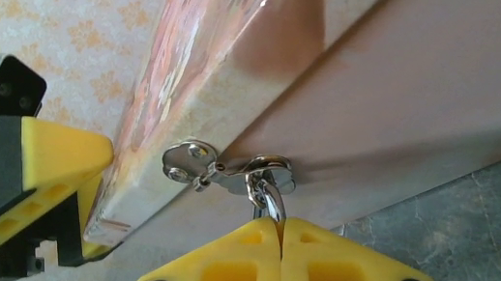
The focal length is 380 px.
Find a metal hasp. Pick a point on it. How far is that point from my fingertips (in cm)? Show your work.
Where the fingertips would meet: pixel (285, 237), depth ≈ 9.3 cm
Metal hasp: pixel (190, 161), depth ≈ 9.7 cm
Forward = object depth − fingertip depth = 9.7 − 9.3 = 0.4 cm
Right of the fingertips ≈ -2.4 cm
Down from the fingertips ≈ -1.8 cm
Distance = √(forward² + right² + down²) = √(0.4² + (-2.4)² + (-1.8)²) = 3.0 cm
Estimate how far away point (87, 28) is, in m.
0.657
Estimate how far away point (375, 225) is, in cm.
13.9
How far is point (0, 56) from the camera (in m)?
0.231
